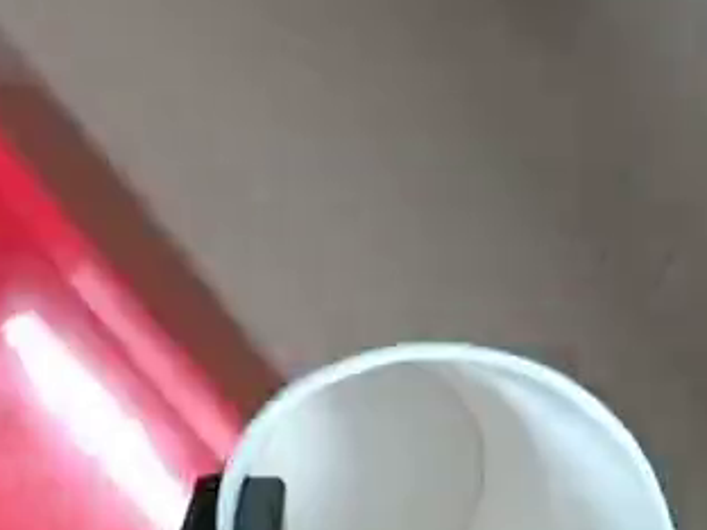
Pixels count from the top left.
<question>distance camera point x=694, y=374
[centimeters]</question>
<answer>40.7 centimeters</answer>
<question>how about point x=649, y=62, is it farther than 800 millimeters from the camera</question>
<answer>no</answer>
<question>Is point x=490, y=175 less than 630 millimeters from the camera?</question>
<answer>yes</answer>
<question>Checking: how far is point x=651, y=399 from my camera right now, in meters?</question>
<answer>0.411 meters</answer>
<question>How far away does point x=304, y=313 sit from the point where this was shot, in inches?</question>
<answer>15.6 inches</answer>
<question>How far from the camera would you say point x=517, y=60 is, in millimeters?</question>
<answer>360 millimeters</answer>
